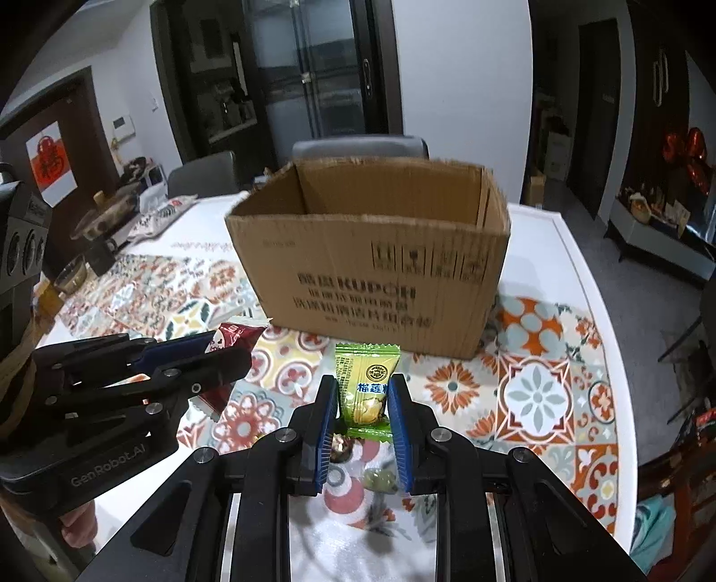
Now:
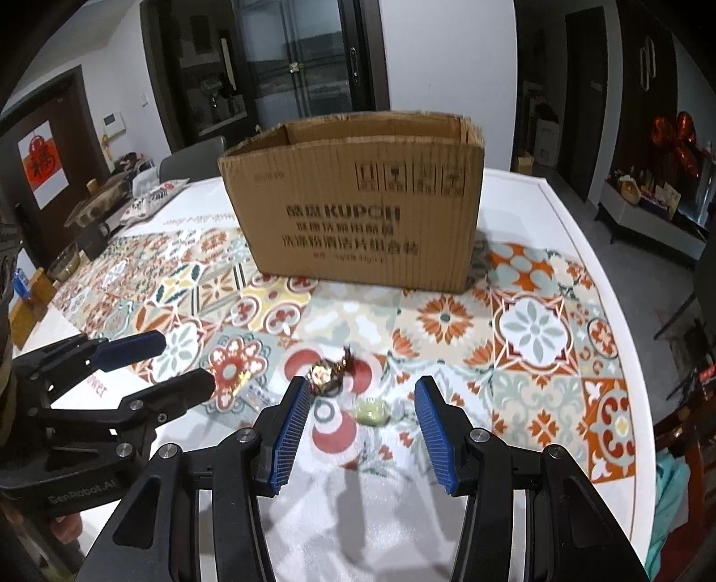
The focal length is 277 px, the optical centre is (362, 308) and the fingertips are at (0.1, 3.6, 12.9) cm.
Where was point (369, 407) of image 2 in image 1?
[375, 475]
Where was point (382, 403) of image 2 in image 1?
[388, 473]
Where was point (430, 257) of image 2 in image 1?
[442, 331]
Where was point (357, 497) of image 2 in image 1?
[362, 550]
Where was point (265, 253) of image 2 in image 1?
[276, 309]
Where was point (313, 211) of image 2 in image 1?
[325, 281]
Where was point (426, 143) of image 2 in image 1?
[449, 230]
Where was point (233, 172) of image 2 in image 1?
[240, 232]
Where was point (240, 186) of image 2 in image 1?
[248, 247]
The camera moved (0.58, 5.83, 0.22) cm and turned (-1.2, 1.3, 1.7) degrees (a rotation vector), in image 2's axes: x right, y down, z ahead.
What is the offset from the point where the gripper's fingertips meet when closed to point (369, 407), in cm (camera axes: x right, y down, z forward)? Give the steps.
Match in image 1: (375, 475)
Lens distortion: too large to triangulate
Estimated depth ≈ 19.0 cm
Right of the camera ≈ 0.5 cm
Down from the camera ≈ 7.1 cm
Offset = (right, down, depth) - fingertips = (0.5, 7.1, 19.0) - (0.1, 3.6, 12.9) = (0.4, 3.5, 6.1) cm
Between the fingers? no
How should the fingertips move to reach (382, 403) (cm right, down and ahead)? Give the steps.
Match in image 1: (388, 473)
Lens distortion: too large to triangulate
Estimated depth ≈ 19.0 cm
Right of the camera ≈ 1.5 cm
Down from the camera ≈ 6.8 cm
Offset = (right, down, depth) - fingertips = (1.5, 6.8, 19.0) - (0.1, 3.6, 12.9) = (1.4, 3.2, 6.1) cm
Between the fingers? no
